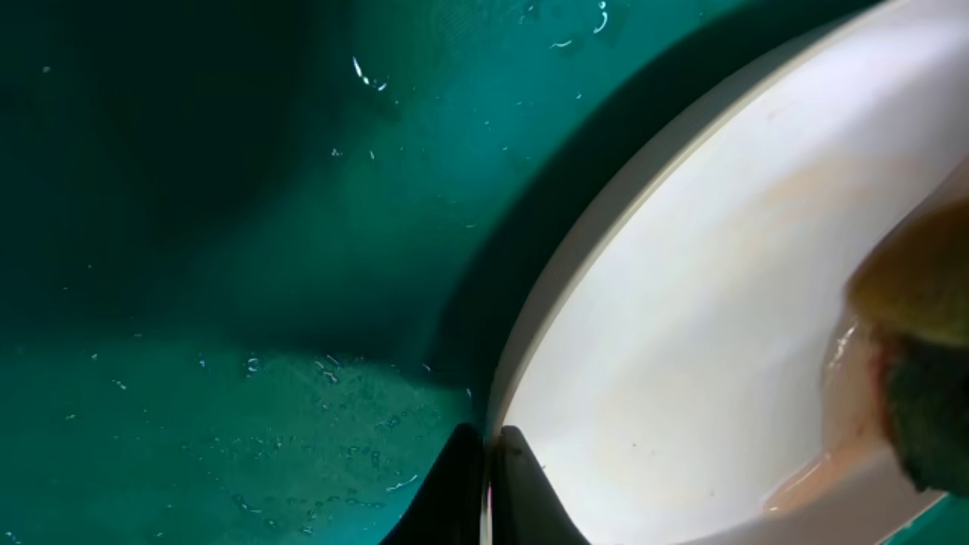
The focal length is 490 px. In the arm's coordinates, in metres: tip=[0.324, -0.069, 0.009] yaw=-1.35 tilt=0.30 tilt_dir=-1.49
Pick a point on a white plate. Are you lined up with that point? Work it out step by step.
White plate: pixel (657, 388)
Going straight down, the gripper lands at: (463, 397)
Error right in the image ≈ 0.048 m
Error up in the image ≈ -0.008 m
Image right, in the arm's axes = (cos(yaw), sin(yaw)) = (cos(-1.35), sin(-1.35)) = (0.219, -0.976)
Image up, in the arm's axes = (-sin(yaw), cos(yaw)) = (0.976, 0.219)
Move = error right · image right + error up · image up = 0.048 · (0.219, -0.976) + (-0.008) · (0.976, 0.219) = (0.003, -0.049) m
Goal = tip + move = (0.324, -0.069) + (0.003, -0.049) = (0.327, -0.118) m
Length of the move = √(0.003² + (-0.049)²) = 0.049 m
Lined up (within 0.02 m)? 0.049 ≥ 0.02, so no
